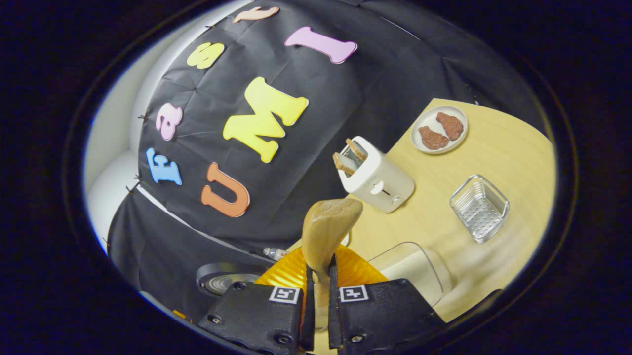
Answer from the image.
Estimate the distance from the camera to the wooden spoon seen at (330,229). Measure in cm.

I'd estimate 8.6cm.

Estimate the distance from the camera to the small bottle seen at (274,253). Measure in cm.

I'd estimate 56.6cm.

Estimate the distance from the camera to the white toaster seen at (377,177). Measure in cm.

I'd estimate 33.4cm.

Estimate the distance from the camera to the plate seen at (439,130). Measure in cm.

I'd estimate 35.7cm.

